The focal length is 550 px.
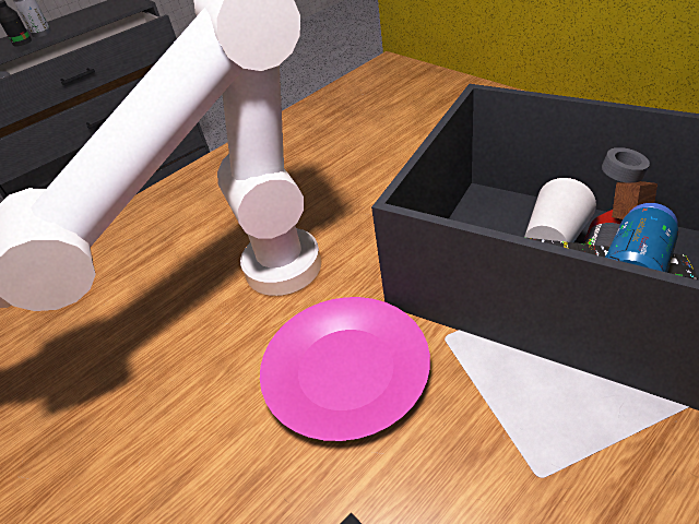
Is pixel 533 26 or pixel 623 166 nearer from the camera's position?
pixel 623 166

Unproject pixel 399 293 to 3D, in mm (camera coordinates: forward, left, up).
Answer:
(698, -63, -40)

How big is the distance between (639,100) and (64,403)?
0.995 m

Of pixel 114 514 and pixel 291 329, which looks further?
pixel 291 329

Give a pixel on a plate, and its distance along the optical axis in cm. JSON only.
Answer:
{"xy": [344, 368], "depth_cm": 66.6}

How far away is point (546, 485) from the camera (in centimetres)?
53.8

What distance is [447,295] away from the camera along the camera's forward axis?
0.653 metres

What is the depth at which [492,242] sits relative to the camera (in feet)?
1.836

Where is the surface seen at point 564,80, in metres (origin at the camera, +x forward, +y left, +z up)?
(1.012, -0.399, 0.338)

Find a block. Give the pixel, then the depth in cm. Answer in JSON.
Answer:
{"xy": [632, 197], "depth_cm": 65.3}

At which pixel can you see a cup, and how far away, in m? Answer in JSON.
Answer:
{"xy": [561, 211], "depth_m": 0.641}

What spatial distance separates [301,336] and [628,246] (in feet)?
1.288

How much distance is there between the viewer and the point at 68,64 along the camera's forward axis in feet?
5.723

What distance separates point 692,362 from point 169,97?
57.4cm

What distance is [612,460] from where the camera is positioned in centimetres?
54.6

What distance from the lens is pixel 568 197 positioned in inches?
25.81

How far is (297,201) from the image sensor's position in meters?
0.691

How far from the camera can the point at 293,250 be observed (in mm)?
760

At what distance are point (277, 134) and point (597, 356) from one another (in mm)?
439
